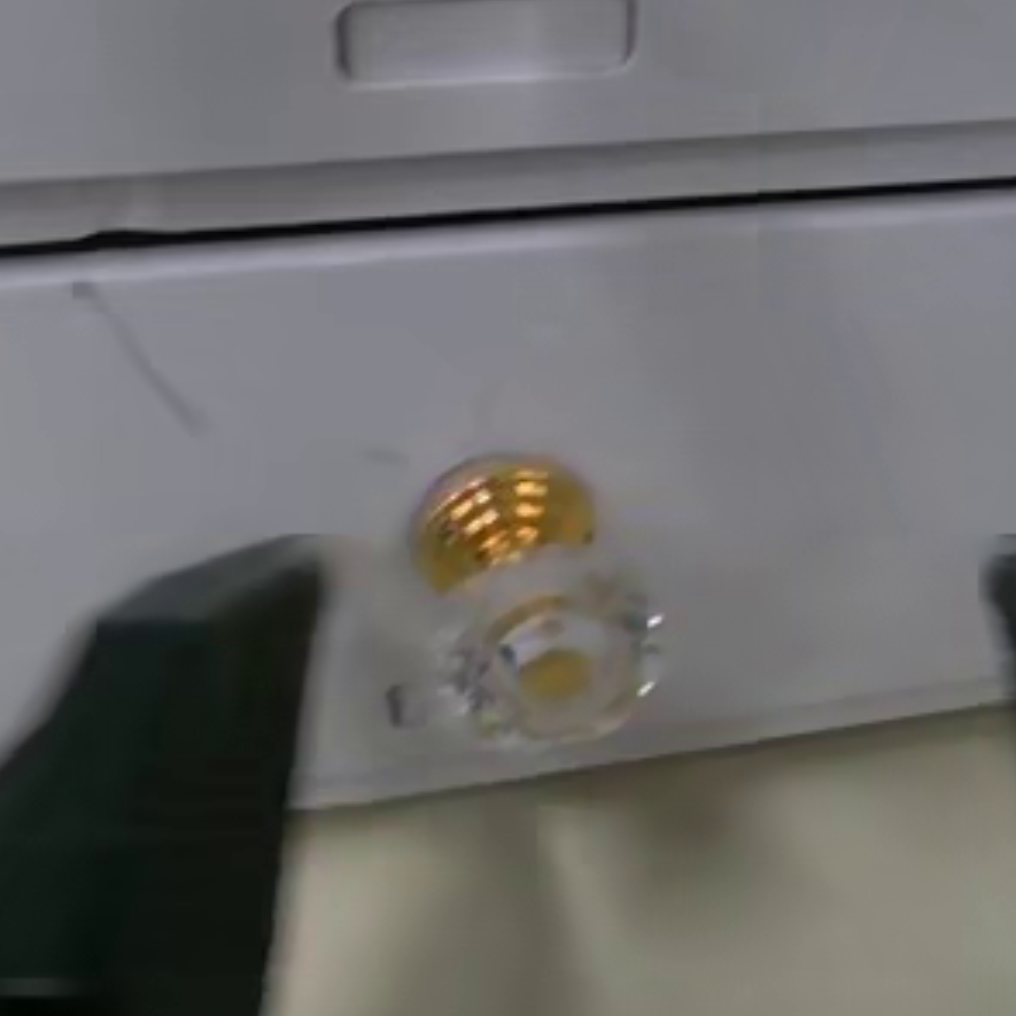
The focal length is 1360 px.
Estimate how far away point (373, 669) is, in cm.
11.1
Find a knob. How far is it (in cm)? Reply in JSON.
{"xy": [549, 625], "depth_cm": 10.5}
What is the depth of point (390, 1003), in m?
0.114
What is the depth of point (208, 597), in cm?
7.7
